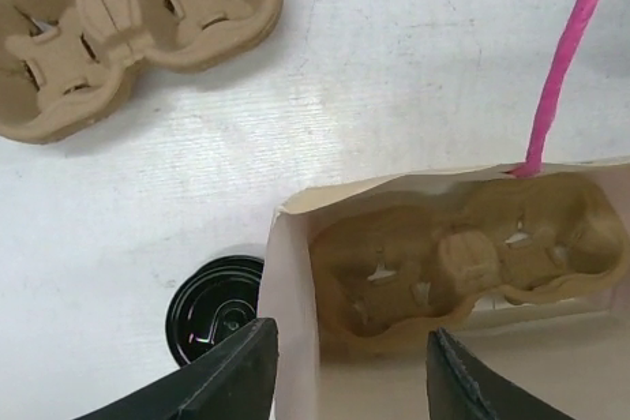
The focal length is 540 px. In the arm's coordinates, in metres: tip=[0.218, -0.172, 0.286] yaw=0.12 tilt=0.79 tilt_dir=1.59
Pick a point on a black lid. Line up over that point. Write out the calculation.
Black lid: at (217, 300)
Spot straight below the gripper: (333, 264)
Gap right in the image ≈ -0.085 m
Gap up in the image ≈ -0.029 m
Image right, in the arm's axes = (cos(yaw), sin(yaw)) = (cos(0.12), sin(0.12)) = (0.993, 0.120)
Image up, in the arm's axes = (-sin(yaw), cos(yaw)) = (-0.120, 0.993)
Move = gap right * image right + gap up * image up = -0.085 * (0.993, 0.120) + (-0.029) * (-0.120, 0.993) = (-0.081, -0.039) m
Goal = tip + move = (0.218, -0.172) + (-0.081, -0.039) = (0.137, -0.211) m
Length of the move = sqrt((-0.081)^2 + (-0.039)^2) = 0.090 m
Lined up before the move (within 0.02 m)? 0.090 >= 0.02, so no
